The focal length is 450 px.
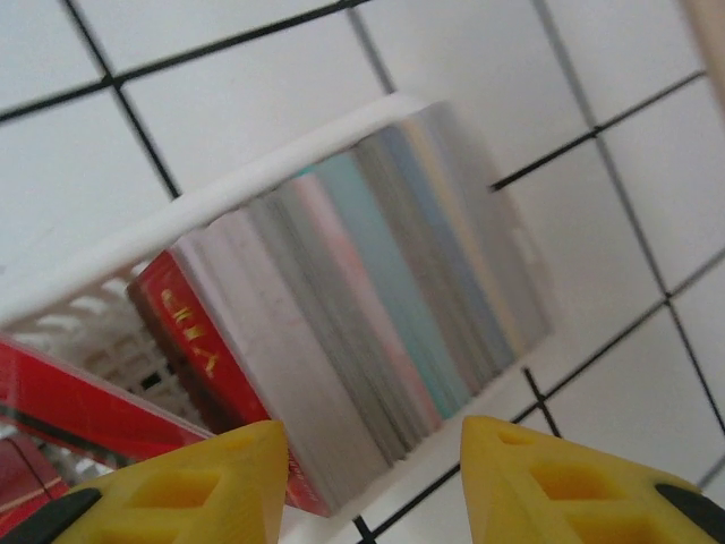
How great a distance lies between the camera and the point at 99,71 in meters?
0.156

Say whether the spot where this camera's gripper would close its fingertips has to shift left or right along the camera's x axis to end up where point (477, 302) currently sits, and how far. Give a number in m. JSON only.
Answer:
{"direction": "right", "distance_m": 0.034}

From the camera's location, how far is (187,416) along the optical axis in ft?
0.518

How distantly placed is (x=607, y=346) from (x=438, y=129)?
158 mm

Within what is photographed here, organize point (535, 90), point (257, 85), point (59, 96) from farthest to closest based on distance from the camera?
point (535, 90) > point (257, 85) > point (59, 96)

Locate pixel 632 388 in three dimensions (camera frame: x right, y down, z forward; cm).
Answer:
(14.2, 5.8, 23.2)

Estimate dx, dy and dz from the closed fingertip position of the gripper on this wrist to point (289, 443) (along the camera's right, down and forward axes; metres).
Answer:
(-0.022, 0.010, 0.027)

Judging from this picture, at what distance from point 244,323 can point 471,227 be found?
75 mm

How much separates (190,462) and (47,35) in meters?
0.159

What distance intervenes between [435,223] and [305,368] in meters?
0.058

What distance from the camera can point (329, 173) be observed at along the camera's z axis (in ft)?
0.416

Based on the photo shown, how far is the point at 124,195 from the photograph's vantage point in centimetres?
15.7

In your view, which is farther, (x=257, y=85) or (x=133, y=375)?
(x=257, y=85)

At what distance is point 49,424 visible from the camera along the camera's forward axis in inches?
5.29

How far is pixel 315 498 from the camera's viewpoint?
123mm

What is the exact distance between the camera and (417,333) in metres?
0.133

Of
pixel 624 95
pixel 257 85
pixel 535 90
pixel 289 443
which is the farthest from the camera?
pixel 624 95

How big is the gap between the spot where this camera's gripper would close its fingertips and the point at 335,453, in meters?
0.035

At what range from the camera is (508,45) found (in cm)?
21.7

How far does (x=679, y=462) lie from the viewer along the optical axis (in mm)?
241

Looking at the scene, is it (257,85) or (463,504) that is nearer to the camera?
(257,85)

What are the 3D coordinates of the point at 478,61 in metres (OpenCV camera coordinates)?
(0.055, -0.102, 0.211)

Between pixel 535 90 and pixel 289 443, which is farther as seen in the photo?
pixel 535 90

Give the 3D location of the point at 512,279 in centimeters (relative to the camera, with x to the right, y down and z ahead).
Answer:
(4.9, 0.1, 14.6)

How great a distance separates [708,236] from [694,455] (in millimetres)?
124

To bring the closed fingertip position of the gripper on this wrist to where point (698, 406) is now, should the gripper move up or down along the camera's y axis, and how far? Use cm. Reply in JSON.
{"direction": "down", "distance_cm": 3.8}

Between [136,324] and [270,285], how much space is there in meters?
0.066
